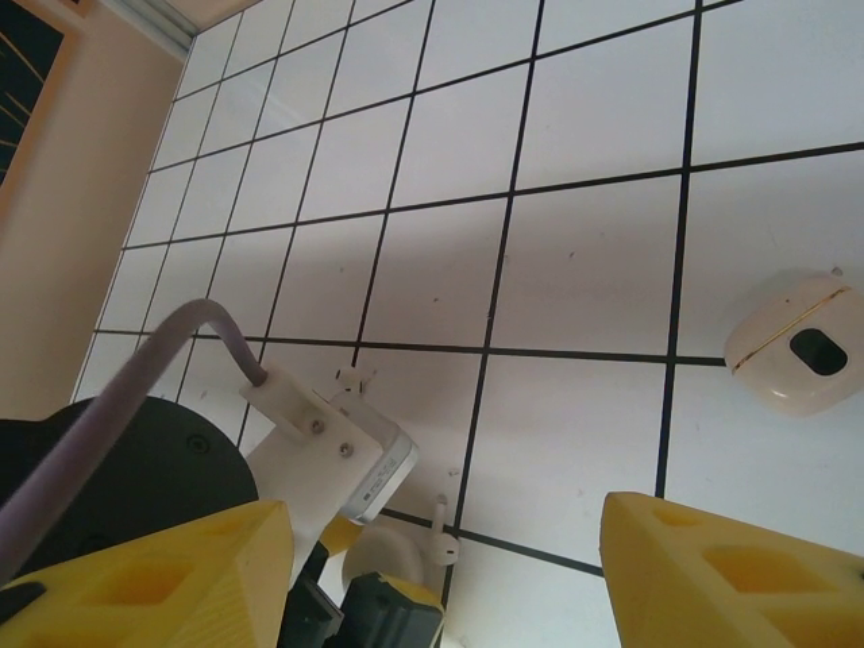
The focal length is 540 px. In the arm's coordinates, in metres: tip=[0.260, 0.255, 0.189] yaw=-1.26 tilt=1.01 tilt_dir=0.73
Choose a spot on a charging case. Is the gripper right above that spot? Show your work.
Charging case: at (797, 351)
Spot straight below the gripper: (670, 546)
Offset right in the image ≈ 0.064 m
Offset up in the image ≈ 0.066 m
Image right, in the arm's axes = (cos(yaw), sin(yaw)) = (cos(-1.26), sin(-1.26)) = (0.306, -0.952)
Image up, in the arm's axes = (-sin(yaw), cos(yaw)) = (0.952, 0.306)
Move = offset right × image right + offset up × image up = 0.064 × (0.306, -0.952) + 0.066 × (0.952, 0.306) = (0.082, -0.041) m
Target = tip + move = (0.260, 0.255) + (0.082, -0.041) = (0.342, 0.214) m
Length of the move = √(0.082² + (-0.041)²) = 0.092 m
Lined up (within 0.02 m)? 0.092 ≥ 0.02, so no
